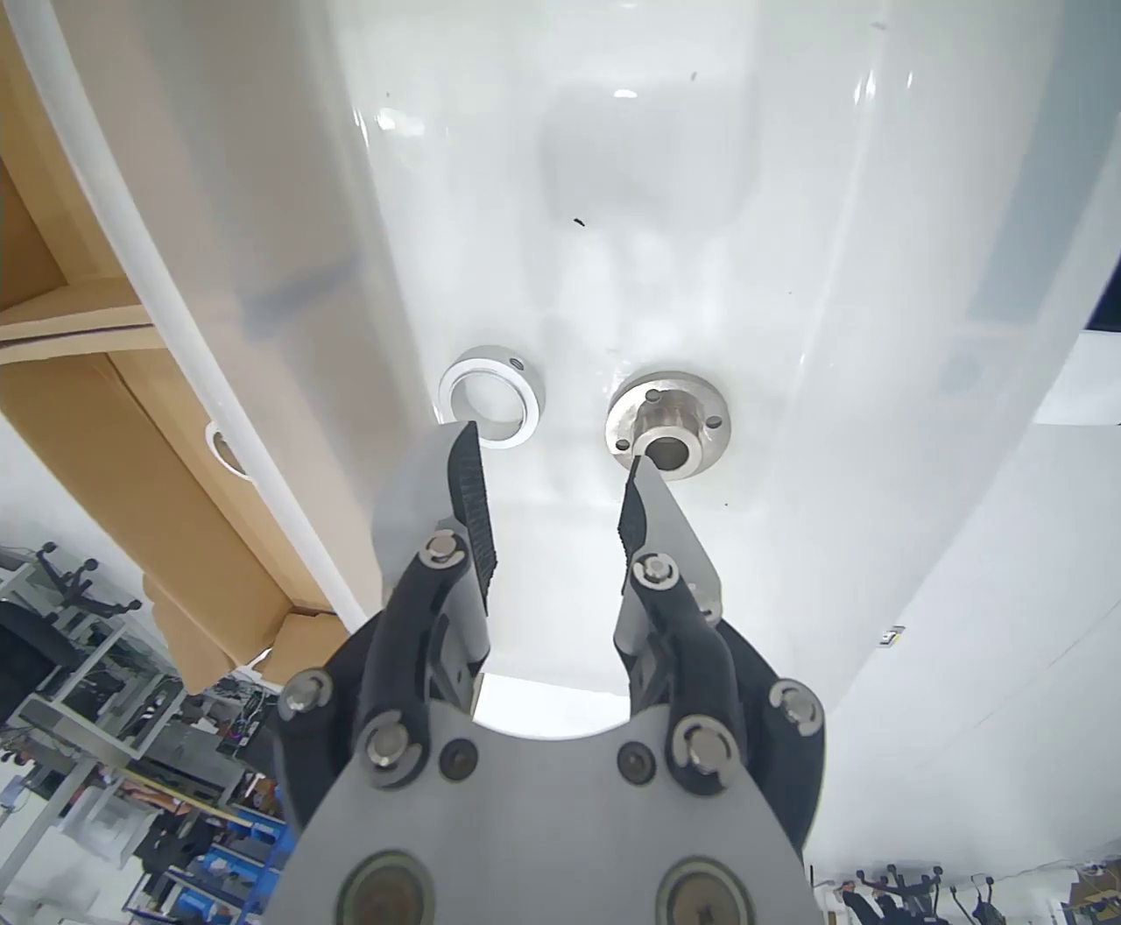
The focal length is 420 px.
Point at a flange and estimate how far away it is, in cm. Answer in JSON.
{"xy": [671, 419], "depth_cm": 17.5}
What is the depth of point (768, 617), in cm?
27.2
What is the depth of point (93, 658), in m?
2.430
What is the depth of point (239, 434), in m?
0.125
